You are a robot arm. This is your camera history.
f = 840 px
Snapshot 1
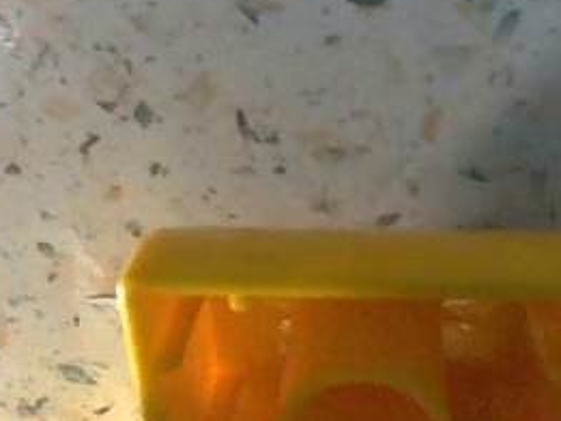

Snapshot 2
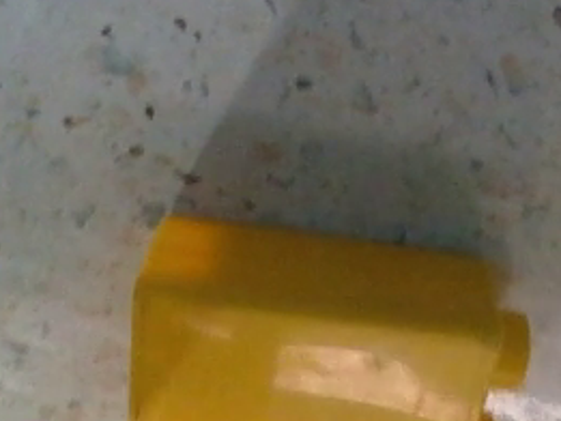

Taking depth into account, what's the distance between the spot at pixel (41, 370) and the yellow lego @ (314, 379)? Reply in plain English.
The distance is about 4.1cm.
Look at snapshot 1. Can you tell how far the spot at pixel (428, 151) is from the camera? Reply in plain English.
7.4cm, roughly.
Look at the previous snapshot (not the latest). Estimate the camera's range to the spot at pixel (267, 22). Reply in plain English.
7.0cm from the camera.
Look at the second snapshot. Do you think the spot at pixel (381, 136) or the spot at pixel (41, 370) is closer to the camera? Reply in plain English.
That's the spot at pixel (381, 136).
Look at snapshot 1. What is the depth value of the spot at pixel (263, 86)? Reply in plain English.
That's 7.3cm.
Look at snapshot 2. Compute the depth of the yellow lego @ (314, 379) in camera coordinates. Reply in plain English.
It's 9.1cm away.
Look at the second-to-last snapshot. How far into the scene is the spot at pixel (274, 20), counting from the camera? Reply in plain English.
Maybe 7.0cm.
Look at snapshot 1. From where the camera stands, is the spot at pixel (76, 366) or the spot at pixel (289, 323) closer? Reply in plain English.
The spot at pixel (289, 323) is nearer the lens.
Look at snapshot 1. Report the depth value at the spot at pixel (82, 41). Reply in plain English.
Close to 7.3cm.
